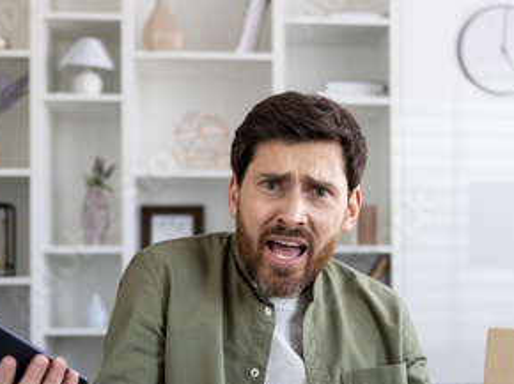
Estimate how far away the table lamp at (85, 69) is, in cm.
336.3
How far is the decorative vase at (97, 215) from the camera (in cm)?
339.3
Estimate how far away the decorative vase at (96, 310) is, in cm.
335.1
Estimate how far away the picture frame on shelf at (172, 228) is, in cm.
355.9
